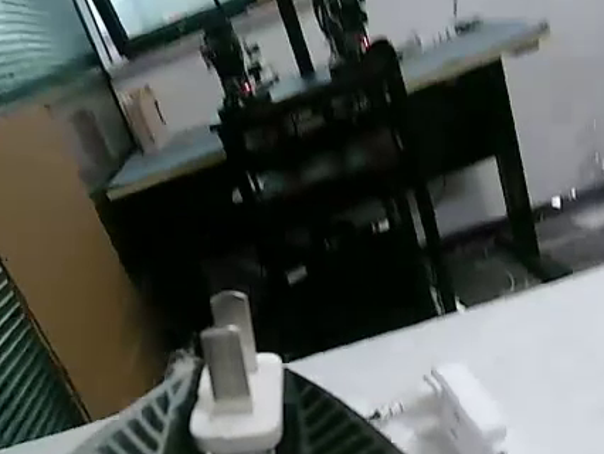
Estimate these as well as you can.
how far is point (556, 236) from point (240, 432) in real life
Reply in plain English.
Around 1.87 m, point to point.
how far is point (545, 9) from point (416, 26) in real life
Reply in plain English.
Around 0.35 m, point to point.
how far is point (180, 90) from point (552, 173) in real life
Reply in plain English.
Around 1.12 m, point to point.
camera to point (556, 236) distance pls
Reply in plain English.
Somewhere near 1.84 m.
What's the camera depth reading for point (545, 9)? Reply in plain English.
Approximately 1.86 m.
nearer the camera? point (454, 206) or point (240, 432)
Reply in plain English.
It's point (240, 432).
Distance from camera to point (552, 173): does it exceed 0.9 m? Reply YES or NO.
YES.
